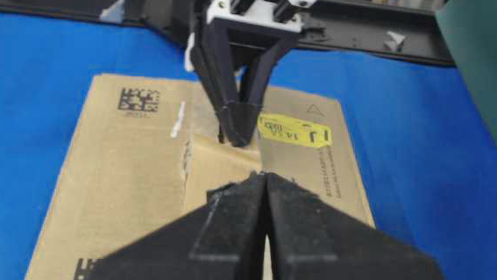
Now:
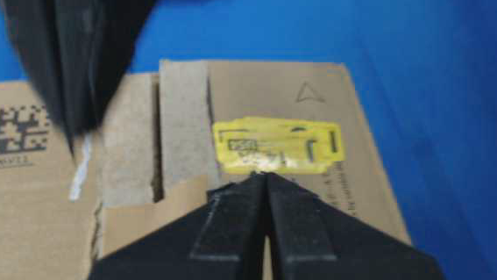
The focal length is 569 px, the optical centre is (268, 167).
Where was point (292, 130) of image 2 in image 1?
[302, 125]
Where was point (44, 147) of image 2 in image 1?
[155, 110]
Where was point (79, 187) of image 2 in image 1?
[176, 132]
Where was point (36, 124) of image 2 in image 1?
[151, 99]
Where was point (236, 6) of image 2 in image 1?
hidden
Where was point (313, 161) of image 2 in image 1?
[313, 142]
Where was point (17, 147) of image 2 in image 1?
[140, 108]
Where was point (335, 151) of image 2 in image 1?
[327, 140]
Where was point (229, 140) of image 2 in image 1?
[265, 122]
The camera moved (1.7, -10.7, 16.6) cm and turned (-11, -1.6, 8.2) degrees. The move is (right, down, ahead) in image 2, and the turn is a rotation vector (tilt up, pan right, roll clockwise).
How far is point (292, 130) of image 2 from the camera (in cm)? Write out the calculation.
Same point in image 1: (302, 125)
Lens distortion: small
Without the rotation = (302, 125) rotated by (11, 1.6, -8.2) degrees = (305, 7)
Parallax in y = 7 - 130 = -123 px
Pixels from centre = 7 - 167 = -160 px
Depth = (focal length · move down - pixels from centre · move ahead) / parallax = (569 · (-10.7) - (-160) · 16.6) / (-123) = (-6088.3 - (-2656)) / (-123) = -3432.3 / (-123) = 27.9 cm
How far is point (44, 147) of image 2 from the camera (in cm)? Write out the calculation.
Same point in image 1: (155, 110)
Lens distortion: small
Without the rotation = (155, 110) rotated by (11, 1.6, -8.2) degrees = (153, 14)
Parallax in y = 14 - 147 = -133 px
Pixels from centre = 14 - 167 = -153 px
Depth = (focal length · move down - pixels from centre · move ahead) / parallax = (569 · (-10.7) - (-153) · 16.6) / (-133) = (-6088.3 - (-2539.8)) / (-133) = -3548.5 / (-133) = 26.7 cm
